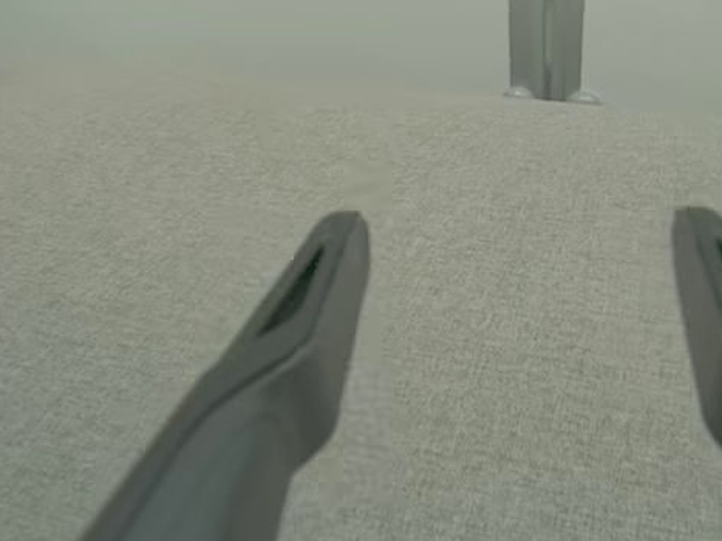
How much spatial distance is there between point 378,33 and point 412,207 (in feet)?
1.686

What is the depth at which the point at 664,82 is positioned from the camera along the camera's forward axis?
0.719 metres

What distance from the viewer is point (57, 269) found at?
35.4 cm

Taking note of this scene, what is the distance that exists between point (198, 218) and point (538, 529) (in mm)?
219

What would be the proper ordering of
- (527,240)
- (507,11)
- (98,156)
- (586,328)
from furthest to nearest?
(507,11) > (98,156) > (527,240) > (586,328)

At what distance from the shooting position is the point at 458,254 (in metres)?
0.325

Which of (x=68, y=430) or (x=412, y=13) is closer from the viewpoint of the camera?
(x=68, y=430)

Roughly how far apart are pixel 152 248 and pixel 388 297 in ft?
0.379

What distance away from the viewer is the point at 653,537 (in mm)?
215

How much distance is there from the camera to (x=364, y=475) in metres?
0.247

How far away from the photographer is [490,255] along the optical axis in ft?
1.050

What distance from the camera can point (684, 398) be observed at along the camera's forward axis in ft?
0.818

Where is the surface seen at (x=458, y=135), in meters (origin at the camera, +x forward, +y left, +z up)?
(0.423, -0.055, 0.076)

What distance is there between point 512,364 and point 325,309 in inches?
7.46

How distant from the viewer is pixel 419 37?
800mm

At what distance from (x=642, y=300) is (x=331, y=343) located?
226 mm

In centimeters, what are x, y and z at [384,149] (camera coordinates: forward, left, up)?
(41.2, -1.3, 6.5)

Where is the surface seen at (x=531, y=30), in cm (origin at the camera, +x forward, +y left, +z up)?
(74.6, -17.3, 24.6)

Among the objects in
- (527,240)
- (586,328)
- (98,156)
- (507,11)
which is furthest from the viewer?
(507,11)

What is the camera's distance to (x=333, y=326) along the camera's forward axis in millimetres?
94

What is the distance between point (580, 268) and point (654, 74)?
49.9 centimetres

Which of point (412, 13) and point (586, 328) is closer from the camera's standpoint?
point (586, 328)

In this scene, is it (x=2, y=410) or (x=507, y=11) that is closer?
(x=2, y=410)
